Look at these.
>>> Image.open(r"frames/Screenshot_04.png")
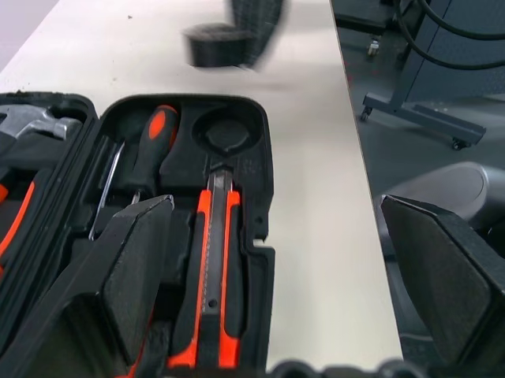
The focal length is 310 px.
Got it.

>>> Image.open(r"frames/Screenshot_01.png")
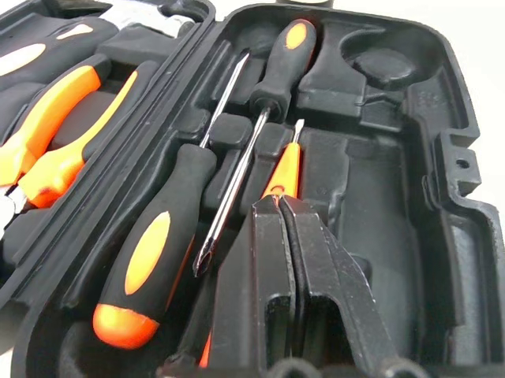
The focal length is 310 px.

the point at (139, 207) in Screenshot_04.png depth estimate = 88 mm.
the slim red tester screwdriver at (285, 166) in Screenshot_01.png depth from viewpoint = 134 mm.
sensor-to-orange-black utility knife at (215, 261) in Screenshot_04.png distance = 193 mm.
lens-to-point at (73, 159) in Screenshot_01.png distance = 135 mm.
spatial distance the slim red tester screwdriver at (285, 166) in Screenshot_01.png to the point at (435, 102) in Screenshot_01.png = 92 mm.
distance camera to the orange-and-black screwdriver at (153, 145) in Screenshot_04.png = 243 mm.
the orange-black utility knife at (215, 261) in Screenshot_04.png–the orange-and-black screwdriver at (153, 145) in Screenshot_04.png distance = 108 mm.
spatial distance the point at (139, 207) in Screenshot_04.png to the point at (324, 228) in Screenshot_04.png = 161 mm.
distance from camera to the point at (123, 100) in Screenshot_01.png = 156 mm.
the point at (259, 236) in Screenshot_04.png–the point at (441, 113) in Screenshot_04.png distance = 1127 mm.
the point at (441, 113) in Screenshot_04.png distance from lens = 1070 mm.
